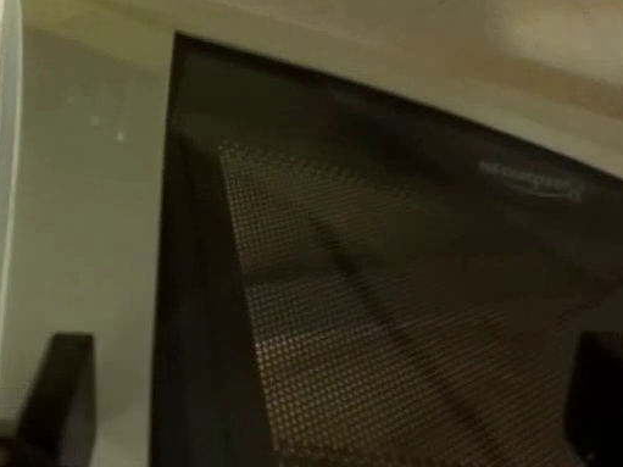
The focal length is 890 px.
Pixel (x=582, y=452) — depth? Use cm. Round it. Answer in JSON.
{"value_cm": 17}

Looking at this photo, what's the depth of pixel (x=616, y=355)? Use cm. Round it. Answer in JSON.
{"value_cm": 16}

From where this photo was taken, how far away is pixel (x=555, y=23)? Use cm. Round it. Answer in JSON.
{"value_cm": 39}

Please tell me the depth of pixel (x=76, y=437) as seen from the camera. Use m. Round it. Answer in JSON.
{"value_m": 0.13}

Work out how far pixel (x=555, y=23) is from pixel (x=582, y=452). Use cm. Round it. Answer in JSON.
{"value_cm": 26}

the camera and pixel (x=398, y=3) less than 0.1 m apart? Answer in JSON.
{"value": false}

